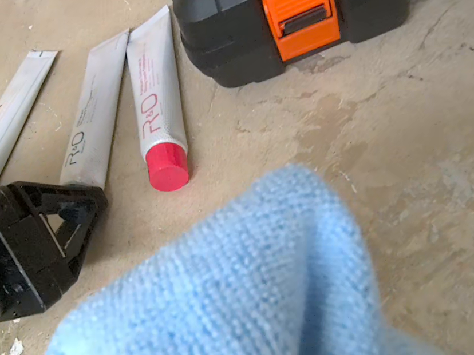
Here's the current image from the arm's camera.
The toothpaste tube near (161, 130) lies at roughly 26.2 cm from the camera.
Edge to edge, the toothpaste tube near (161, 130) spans 3.4 cm.
